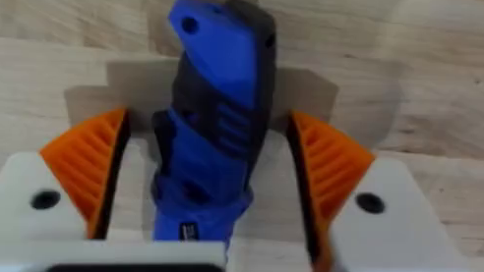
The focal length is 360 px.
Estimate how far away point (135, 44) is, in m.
0.178
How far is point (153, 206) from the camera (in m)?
0.239
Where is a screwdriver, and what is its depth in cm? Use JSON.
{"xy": [213, 100], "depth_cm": 15.2}
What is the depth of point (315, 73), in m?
0.186
